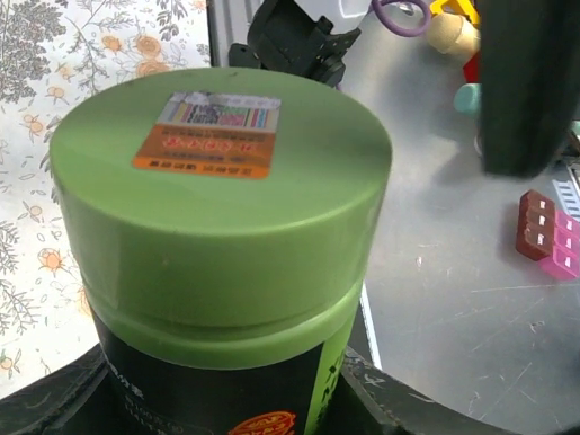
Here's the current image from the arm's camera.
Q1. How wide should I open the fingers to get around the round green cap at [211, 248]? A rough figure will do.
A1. 42 mm

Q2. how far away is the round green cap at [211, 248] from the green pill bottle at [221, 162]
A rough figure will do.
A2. 15 mm

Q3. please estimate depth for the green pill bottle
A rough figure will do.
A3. 65 mm

